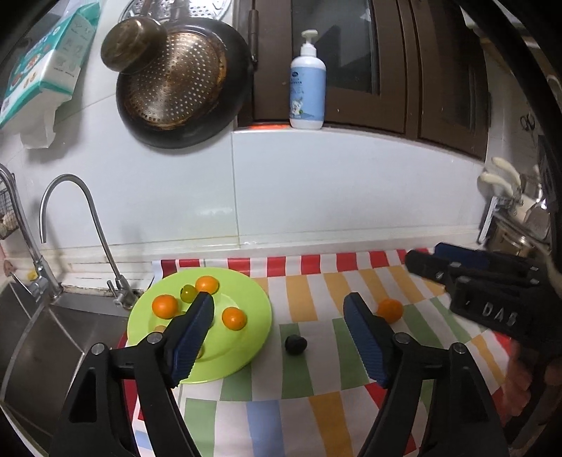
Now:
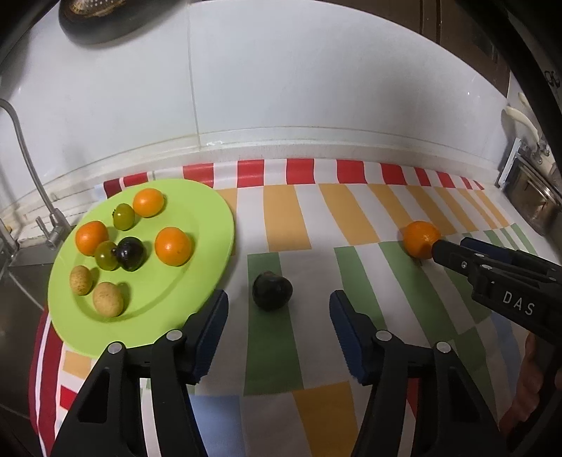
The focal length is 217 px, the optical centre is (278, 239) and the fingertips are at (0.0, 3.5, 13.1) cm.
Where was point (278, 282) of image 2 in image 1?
[299, 339]
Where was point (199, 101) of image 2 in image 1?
[240, 212]
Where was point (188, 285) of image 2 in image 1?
[246, 342]
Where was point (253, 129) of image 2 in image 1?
[278, 234]
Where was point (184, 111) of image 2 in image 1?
[228, 218]
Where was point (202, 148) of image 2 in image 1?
[241, 246]
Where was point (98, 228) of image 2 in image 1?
[172, 300]
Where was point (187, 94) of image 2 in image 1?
[231, 207]
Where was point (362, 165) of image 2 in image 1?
[355, 255]
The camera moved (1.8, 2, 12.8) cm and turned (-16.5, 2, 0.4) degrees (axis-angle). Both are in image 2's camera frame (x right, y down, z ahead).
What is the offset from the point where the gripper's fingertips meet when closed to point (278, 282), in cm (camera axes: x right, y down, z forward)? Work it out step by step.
Same point in image 1: (299, 339)
Lens distortion: too large to triangulate
Depth: about 14.3 cm
Right of the camera = (x - centre x) * depth / focal length = (278 - 278) * 14.3 / 217 = 0.0 cm
Down from the camera = (y - centre y) * depth / focal length = (282 - 239) * 14.3 / 217 = 2.8 cm
Offset = (right, down, depth) - fingertips = (0.0, 2.8, 14.3) - (0.0, 3.5, 13.1) = (0.0, -0.7, 1.2) cm
If I closed now, would that point be between the fingertips? maybe
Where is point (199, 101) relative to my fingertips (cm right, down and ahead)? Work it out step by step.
Same point in image 1: (240, 212)
Lens distortion: too large to triangulate
Depth: about 21.5 cm
Right of the camera: about -9.7 cm
Down from the camera: about -17.0 cm
Offset = (right, down, depth) - fingertips = (-9.7, -17.0, 21.5) - (0.0, 3.5, 13.1) = (-9.7, -20.5, 8.4) cm
If I closed now, would that point be between the fingertips? no
